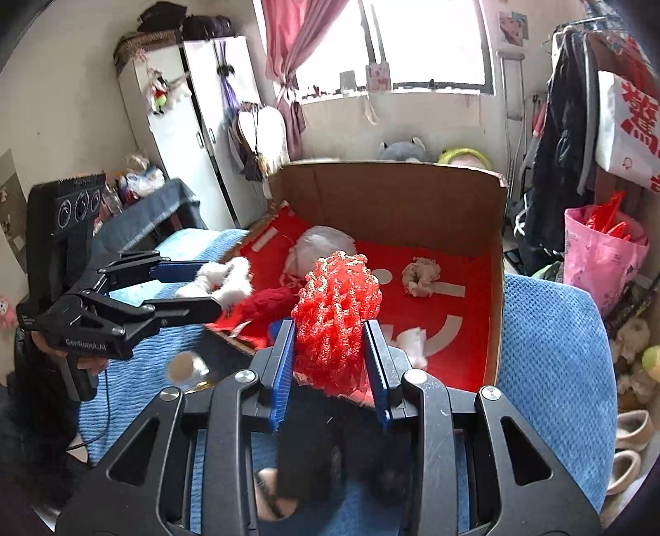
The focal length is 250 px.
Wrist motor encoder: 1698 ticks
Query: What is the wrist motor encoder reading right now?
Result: 1698 ticks
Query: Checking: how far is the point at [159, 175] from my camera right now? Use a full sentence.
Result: The depth of the point at [159, 175] is 123 cm.
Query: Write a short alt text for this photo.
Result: A black gripper with blue-lined fingers holds a red mesh-like item in front of an open box in a cluttered bedroom.
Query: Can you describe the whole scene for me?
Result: A bright, cluttered room has a window with a pink curtain, a white cabinet on the left and clothes hanging on the right. In the foreground, a gripper has a red textured item between its fingers, and an open box with a few white and red things in it sits on a blue cover. A second gripper on the left holds something white and fluffy.
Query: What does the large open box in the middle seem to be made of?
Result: It seems to be made of brown cardboard, with a red surface inside.
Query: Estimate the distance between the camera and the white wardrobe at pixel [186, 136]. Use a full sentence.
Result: The depth at the white wardrobe at pixel [186, 136] is 140 cm.
